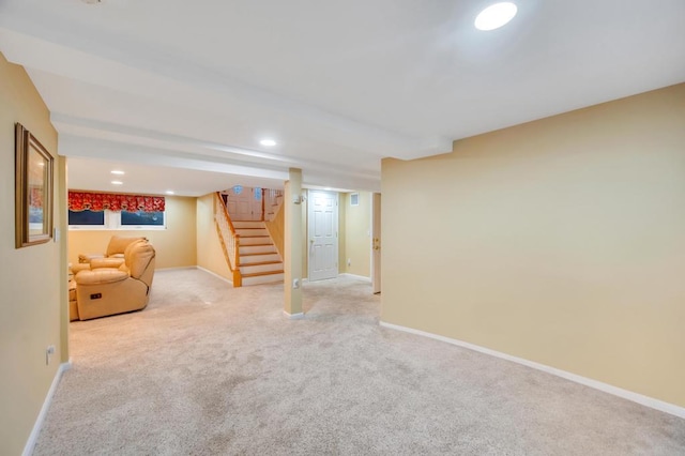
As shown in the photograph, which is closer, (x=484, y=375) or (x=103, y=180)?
(x=484, y=375)

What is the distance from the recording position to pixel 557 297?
244 centimetres

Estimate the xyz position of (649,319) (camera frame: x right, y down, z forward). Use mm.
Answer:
(2167, 647, 2049)

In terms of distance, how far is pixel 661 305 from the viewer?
6.58 ft

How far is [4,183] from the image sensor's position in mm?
1347

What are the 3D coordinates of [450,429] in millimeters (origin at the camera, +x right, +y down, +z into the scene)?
(677, 1269, 1824)

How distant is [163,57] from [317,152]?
198 cm

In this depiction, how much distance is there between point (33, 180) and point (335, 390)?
8.02ft

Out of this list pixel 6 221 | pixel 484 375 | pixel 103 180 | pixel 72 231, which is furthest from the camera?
pixel 72 231

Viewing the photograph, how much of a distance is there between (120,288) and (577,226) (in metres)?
5.42

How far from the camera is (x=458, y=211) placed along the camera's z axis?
3.07 meters

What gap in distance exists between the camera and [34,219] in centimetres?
178

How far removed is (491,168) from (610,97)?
941mm

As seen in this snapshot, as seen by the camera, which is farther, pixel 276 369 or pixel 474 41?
pixel 276 369

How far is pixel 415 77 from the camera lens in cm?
174

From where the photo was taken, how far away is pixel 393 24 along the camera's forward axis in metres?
1.28

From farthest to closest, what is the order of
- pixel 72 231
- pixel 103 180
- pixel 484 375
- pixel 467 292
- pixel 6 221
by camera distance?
pixel 72 231
pixel 103 180
pixel 467 292
pixel 484 375
pixel 6 221

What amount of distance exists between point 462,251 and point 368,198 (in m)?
3.73

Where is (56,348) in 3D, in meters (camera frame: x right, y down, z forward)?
(-2.33, 0.98, 2.36)

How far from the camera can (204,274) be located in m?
7.37

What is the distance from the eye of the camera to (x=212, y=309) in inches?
174

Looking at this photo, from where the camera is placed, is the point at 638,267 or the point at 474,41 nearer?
the point at 474,41

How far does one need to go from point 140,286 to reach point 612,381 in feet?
18.1
